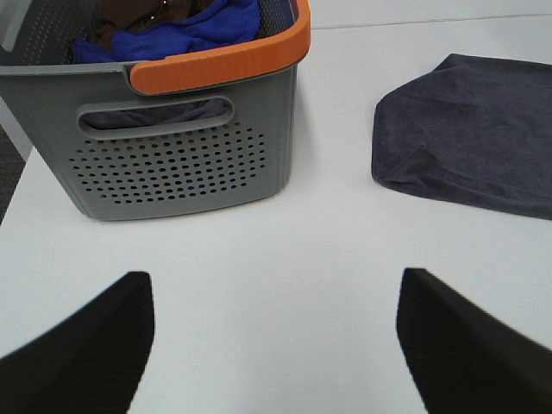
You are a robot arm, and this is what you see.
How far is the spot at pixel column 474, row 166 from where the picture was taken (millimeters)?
487 millimetres
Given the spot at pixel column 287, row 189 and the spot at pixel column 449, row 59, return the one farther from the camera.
The spot at pixel column 449, row 59
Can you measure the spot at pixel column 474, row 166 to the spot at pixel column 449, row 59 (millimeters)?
201 millimetres
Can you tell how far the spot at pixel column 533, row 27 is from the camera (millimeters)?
689 millimetres
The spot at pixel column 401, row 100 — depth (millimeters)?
558 millimetres
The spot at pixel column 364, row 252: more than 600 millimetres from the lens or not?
No
